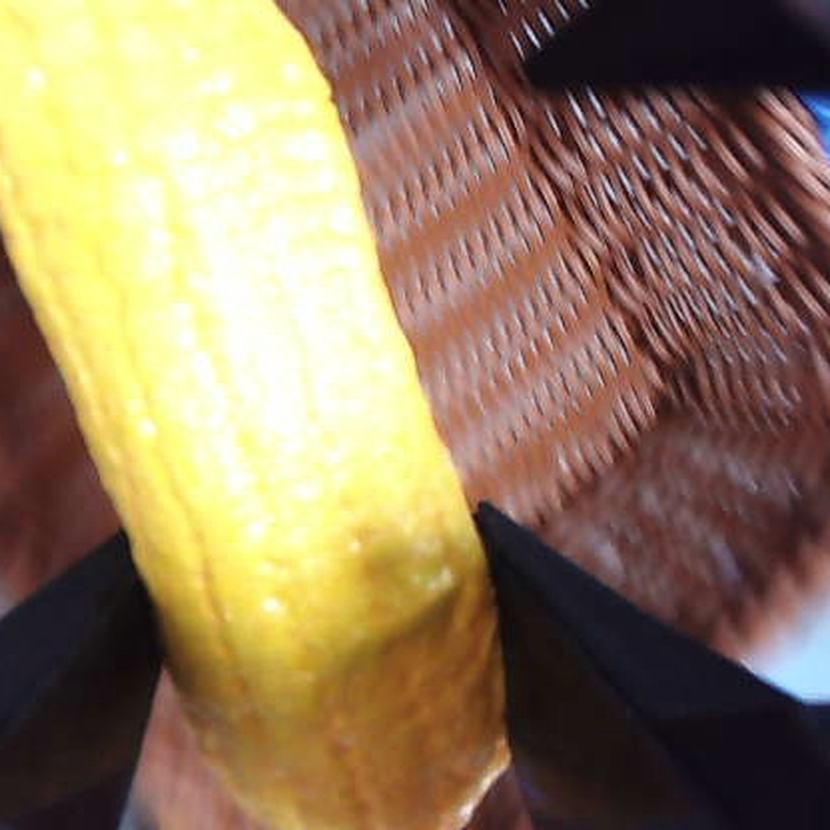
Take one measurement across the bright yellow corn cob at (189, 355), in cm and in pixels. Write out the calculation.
Actual size: about 4.8 cm
Edges: (70, 395), (388, 289)
Size in the image = sqrt((388 - 70)^2 + (395 - 289)^2) = 335 px
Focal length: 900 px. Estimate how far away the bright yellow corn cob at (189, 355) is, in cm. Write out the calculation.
Depth = focal length * actual size / size in the image = 900 * 4.8 / 335 = 12.9 cm
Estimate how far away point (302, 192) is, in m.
0.125
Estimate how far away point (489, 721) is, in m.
0.144
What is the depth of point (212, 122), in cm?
11.8
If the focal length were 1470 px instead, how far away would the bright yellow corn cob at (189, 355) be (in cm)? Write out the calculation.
Depth = focal length * actual size / size in the image = 1470 * 4.8 / 335 = 21.1 cm
